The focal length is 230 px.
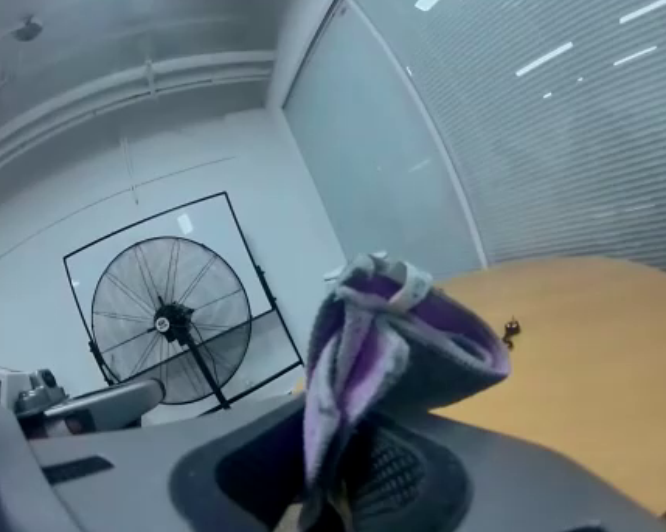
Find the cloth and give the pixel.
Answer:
[374, 346]

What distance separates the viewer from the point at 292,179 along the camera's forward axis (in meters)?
2.09

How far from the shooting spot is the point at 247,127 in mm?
2025

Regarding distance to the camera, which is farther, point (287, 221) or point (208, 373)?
point (287, 221)

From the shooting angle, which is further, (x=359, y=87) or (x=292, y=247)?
(x=292, y=247)

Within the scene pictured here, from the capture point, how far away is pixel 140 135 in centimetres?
161.6

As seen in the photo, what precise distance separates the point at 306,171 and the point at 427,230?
1.26m

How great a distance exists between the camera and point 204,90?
6.261 feet

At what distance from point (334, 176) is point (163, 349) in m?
1.55

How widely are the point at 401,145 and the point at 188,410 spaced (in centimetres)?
225.7

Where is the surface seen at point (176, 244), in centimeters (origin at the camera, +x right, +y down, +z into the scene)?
(-73.6, -10.8, 98.0)

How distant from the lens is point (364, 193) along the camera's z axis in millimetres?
1497

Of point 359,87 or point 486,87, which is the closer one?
point 486,87

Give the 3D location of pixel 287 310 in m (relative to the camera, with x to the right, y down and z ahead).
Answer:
(-0.378, 0.378, 1.921)

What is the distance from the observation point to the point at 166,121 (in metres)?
1.73

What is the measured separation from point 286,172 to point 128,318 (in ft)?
5.64

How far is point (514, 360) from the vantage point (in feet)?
1.17

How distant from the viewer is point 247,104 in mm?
2066
